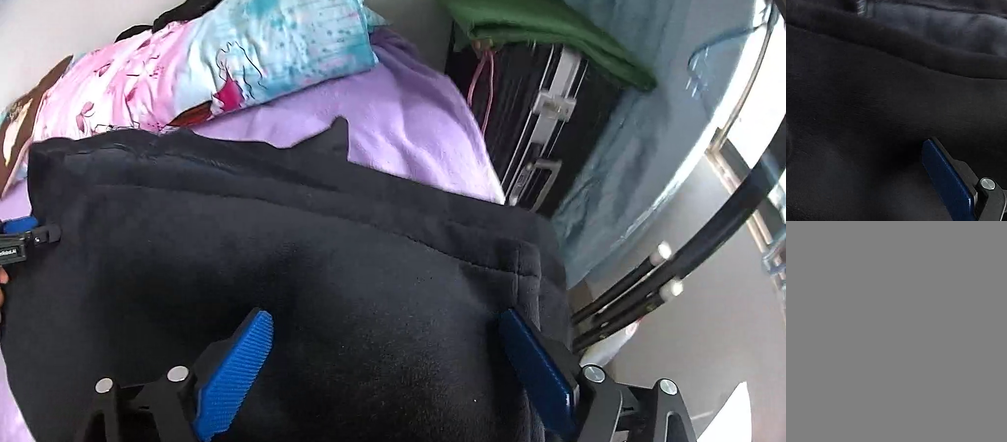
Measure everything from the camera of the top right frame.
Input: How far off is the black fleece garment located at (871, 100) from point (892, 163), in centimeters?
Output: Roughly 4 cm in a straight line.
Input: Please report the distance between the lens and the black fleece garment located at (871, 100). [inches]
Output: The black fleece garment located at (871, 100) sits about 5 in away.
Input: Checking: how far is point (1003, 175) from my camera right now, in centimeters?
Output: Roughly 13 cm.
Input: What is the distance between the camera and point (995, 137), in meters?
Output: I'd estimate 0.13 m.
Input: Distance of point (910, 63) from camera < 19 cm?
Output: yes
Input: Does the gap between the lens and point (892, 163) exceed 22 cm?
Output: no
